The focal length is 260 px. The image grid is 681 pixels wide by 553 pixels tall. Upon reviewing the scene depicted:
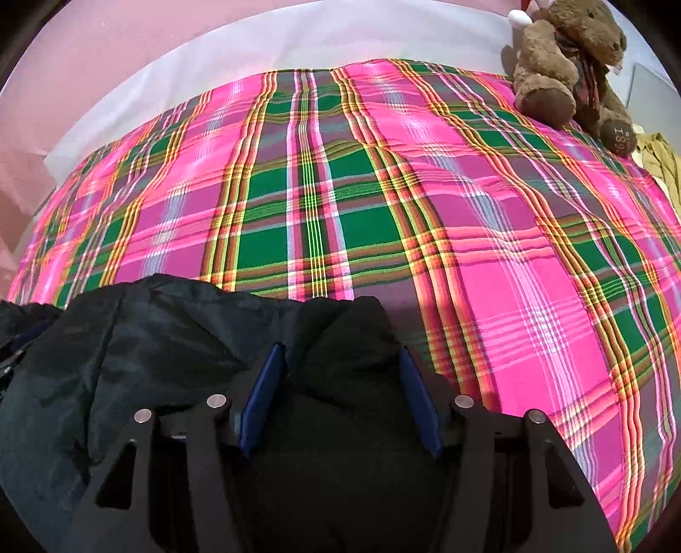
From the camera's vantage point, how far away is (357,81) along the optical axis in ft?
1.13

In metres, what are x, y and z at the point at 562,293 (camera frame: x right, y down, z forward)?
(0.150, 0.005, 0.128)

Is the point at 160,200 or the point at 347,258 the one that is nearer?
the point at 347,258

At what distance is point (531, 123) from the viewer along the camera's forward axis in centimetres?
26.5

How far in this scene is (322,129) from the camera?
0.26 meters

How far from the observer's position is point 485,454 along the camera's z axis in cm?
5.1

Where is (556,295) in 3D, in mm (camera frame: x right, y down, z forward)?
(142, 7, 128)

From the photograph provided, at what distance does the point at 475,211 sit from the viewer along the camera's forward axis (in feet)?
0.56

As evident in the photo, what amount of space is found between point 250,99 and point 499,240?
16.88 inches

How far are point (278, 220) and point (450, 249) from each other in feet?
0.40

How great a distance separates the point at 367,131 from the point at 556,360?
270 mm

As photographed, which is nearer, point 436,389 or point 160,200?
point 436,389

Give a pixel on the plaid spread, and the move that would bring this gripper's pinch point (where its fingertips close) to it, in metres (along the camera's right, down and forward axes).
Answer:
[511, 277], offset (0.107, -0.042, 0.010)

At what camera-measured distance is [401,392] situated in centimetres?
10.9

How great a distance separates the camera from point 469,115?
0.27 metres

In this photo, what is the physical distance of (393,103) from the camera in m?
0.29

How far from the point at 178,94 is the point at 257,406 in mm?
680

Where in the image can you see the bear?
(565,73)

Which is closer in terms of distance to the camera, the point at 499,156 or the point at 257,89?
the point at 499,156
